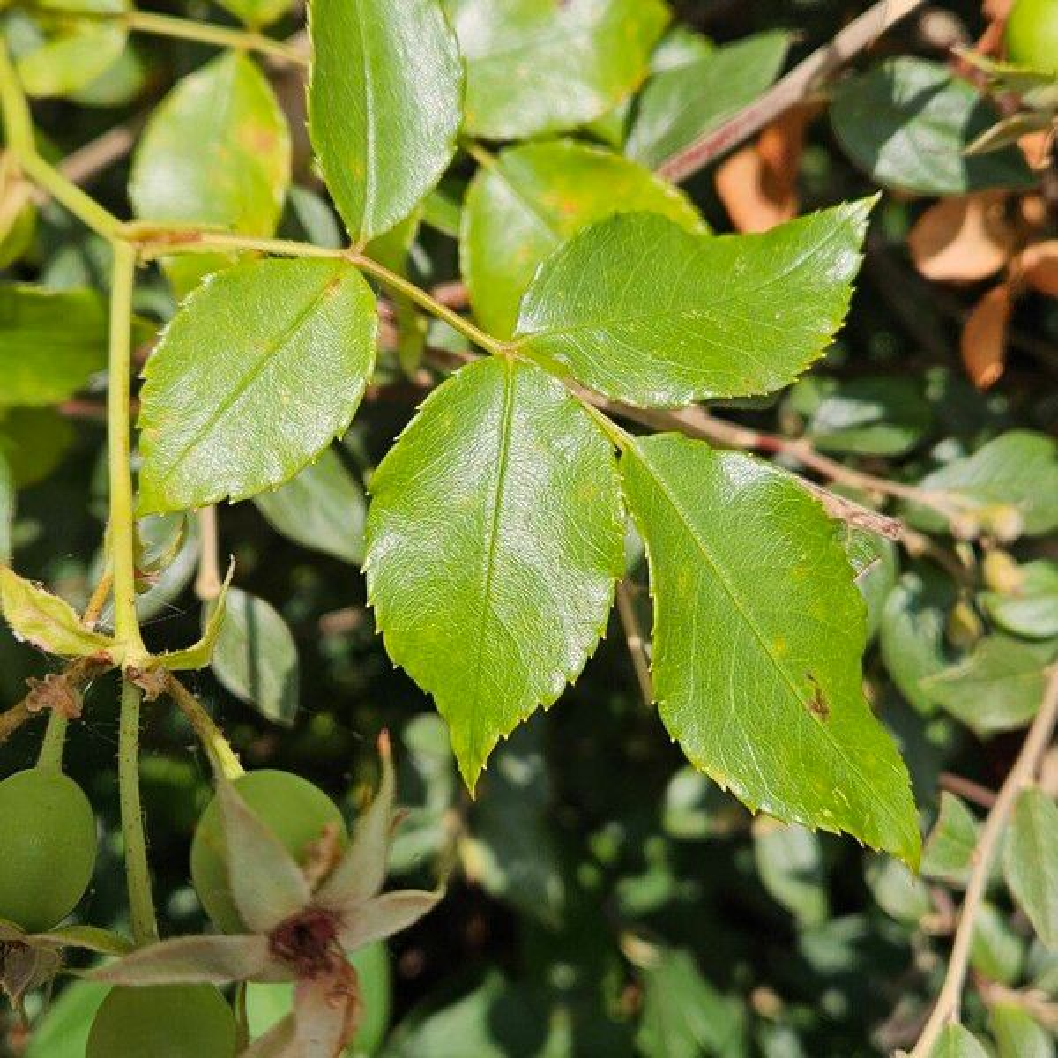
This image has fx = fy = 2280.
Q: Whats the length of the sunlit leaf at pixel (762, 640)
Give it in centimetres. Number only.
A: 3.9
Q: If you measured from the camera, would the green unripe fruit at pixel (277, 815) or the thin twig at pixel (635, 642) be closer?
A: green unripe fruit
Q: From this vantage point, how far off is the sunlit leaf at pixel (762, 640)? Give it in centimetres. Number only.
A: 18.1
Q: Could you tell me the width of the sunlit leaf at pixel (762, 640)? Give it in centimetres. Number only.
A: 1.8
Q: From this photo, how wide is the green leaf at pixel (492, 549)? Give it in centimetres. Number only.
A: 2.0
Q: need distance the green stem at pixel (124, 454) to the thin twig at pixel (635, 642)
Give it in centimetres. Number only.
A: 4.9
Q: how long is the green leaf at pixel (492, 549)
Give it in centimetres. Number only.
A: 3.4
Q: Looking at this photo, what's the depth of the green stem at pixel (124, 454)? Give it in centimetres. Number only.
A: 18.4
